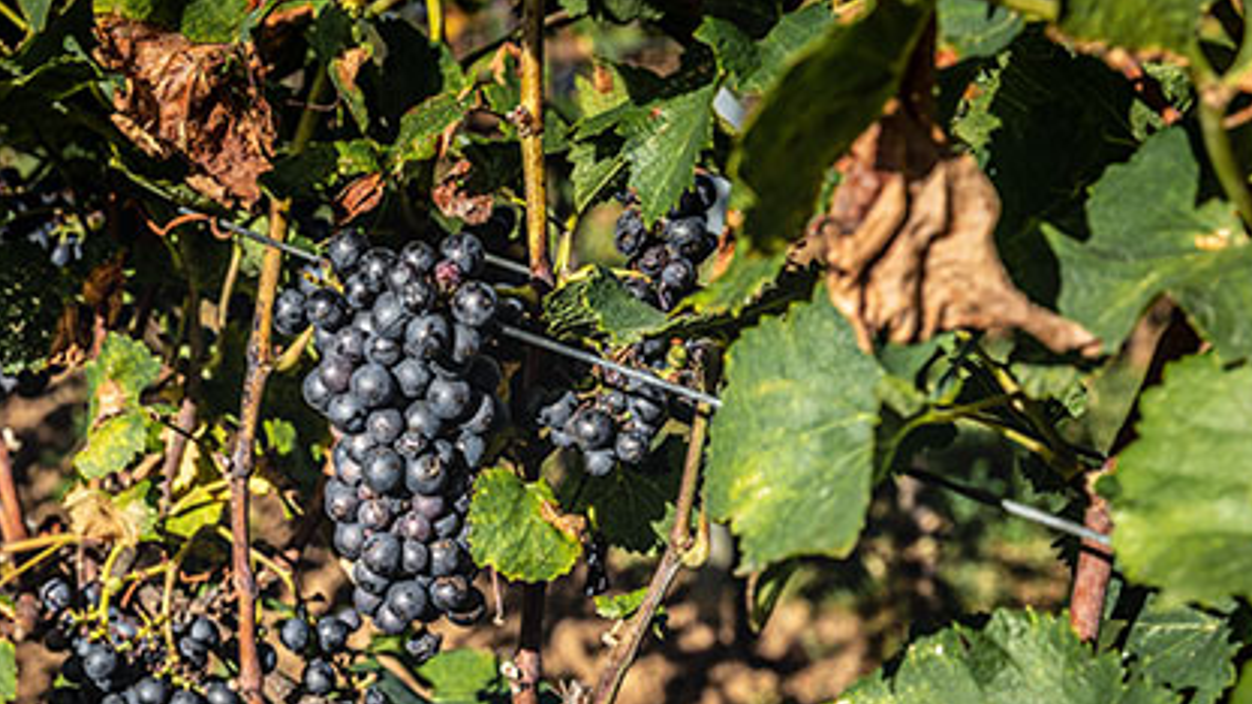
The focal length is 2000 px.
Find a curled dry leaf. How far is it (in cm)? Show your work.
Location: (922, 245)
Endpoints: (847, 157), (1090, 353)
Span in pixels = √((1090 - 847)² + (353 - 157)²) = 312 px
Physical span ≈ 7.7 cm
Depth = focal length × physical span / span in pixels = 2000 × 7.7 / 312 = 49.4 cm
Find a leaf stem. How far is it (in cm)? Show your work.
Location: (1220, 142)
Endpoints: (1196, 52), (1250, 233)
Span in pixels = √((1250 - 1196)² + (233 - 52)²) = 189 px
Physical span ≈ 4.5 cm
Depth = focal length × physical span / span in pixels = 2000 × 4.5 / 189 = 47.6 cm
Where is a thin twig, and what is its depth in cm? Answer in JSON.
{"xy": [543, 284], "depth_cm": 67.3}
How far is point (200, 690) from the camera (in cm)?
77.1
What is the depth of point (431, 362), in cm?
66.1
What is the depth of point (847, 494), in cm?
50.8
